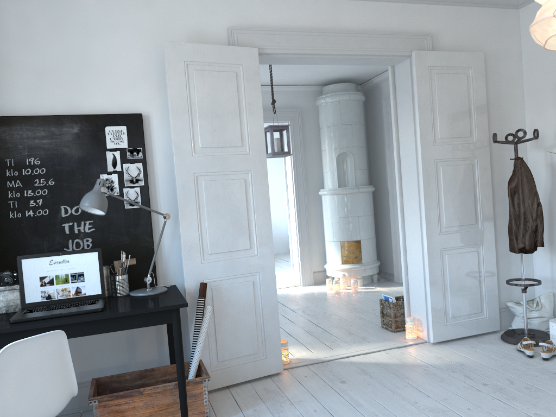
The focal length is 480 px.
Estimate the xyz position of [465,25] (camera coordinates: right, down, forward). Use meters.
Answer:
(1.57, -1.60, 4.02)

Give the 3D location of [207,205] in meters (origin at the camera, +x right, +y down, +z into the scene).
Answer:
(-0.48, -0.08, 3.24)

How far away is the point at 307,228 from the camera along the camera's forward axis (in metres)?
6.81

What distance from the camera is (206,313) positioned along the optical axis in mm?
2993

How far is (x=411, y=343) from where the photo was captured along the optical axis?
393 centimetres

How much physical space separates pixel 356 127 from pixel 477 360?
12.2 feet

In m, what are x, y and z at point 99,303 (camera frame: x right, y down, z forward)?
(-1.02, 0.49, 2.75)

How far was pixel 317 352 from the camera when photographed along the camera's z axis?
3888 mm

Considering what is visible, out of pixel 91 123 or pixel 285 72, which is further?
pixel 285 72

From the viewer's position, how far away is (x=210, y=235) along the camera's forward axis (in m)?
3.25

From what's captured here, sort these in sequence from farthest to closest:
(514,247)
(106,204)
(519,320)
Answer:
(519,320) > (514,247) > (106,204)

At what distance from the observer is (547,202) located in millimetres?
4075

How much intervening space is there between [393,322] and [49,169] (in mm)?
3046

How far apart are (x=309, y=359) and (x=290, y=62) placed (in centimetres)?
230

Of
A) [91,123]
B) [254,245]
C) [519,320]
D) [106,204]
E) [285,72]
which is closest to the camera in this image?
[106,204]

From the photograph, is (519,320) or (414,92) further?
(519,320)

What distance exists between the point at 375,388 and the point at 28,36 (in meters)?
3.15

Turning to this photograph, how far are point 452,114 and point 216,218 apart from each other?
2.10m

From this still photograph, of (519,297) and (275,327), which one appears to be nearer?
(275,327)

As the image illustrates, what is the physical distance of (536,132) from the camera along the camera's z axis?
4123 millimetres

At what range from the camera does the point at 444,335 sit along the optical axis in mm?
3902

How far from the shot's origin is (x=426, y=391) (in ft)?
9.93

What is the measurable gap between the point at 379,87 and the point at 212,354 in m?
4.73
